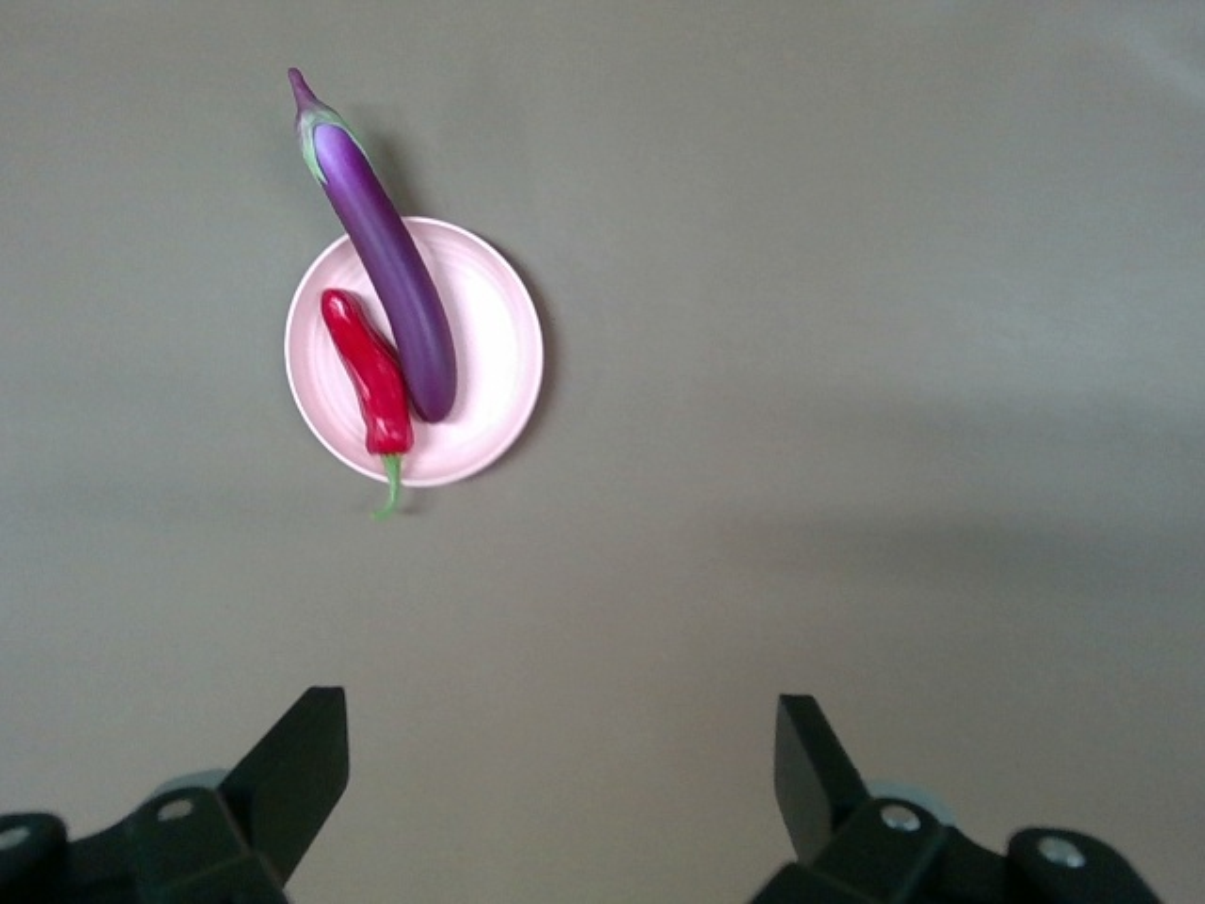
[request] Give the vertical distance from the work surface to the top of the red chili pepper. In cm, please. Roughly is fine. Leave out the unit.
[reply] 4
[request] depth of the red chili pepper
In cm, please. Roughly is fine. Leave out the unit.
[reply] 53
